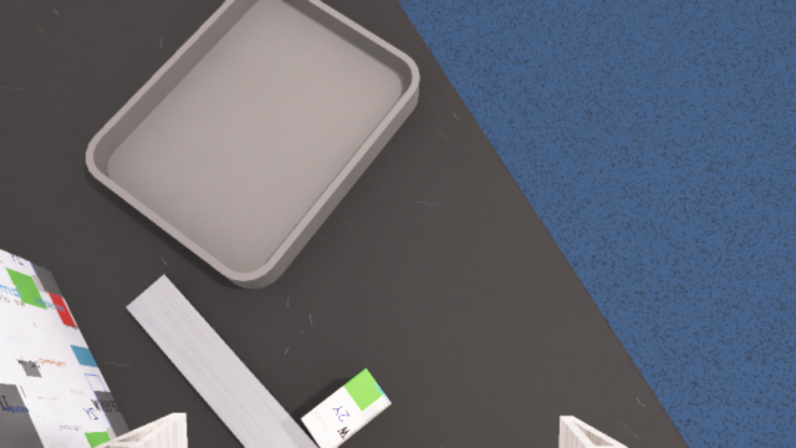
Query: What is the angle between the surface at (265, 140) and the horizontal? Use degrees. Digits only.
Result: 0
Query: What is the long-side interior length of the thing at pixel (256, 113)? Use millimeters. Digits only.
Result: 177
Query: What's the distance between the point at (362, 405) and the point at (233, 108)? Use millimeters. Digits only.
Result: 223
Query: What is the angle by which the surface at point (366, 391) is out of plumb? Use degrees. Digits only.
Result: 90
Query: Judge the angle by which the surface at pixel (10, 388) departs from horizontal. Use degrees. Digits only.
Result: 90
